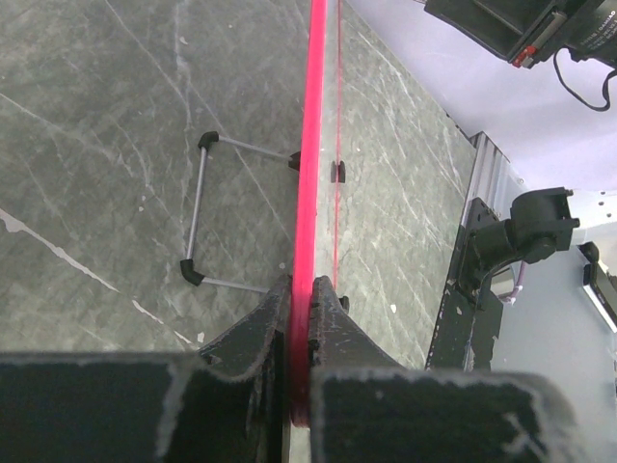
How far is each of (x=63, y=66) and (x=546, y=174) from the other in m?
0.842

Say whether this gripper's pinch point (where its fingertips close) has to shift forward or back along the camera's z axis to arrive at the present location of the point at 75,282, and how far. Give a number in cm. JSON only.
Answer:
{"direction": "forward", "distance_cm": 16.4}

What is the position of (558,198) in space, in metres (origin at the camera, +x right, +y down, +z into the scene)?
(0.333, -0.044, 0.538)

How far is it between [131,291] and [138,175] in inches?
4.10

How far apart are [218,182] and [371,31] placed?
1.478 feet

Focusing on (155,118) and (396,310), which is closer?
(155,118)

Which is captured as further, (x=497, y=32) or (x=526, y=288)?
(x=526, y=288)

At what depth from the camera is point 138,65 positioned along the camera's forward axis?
16.05 inches

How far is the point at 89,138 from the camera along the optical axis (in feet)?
1.165

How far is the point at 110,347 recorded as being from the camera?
312 millimetres

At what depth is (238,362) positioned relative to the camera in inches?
2.99

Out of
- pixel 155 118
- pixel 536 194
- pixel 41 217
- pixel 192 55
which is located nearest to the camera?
pixel 41 217

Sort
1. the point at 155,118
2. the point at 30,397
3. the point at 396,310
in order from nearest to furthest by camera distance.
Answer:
the point at 30,397
the point at 155,118
the point at 396,310

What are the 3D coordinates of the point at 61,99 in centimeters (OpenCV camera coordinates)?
(-20.6, -11.0, 35.2)

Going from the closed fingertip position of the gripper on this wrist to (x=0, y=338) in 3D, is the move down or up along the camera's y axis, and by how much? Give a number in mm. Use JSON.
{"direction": "down", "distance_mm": 51}

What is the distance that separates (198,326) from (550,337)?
2.091ft

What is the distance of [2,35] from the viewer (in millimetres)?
342

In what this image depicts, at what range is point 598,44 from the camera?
1.031 ft

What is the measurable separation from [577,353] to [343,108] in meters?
0.630

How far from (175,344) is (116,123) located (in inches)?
7.90

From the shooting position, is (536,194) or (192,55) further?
(536,194)

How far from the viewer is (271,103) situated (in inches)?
19.61

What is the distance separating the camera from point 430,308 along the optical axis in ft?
1.781

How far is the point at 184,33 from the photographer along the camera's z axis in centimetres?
45.4

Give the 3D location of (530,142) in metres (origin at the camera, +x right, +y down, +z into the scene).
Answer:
(0.436, -0.175, 0.797)

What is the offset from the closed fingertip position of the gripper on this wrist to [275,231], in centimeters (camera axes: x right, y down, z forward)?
(-3.3, -1.8, 28.7)

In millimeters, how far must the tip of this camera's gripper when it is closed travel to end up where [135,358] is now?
115
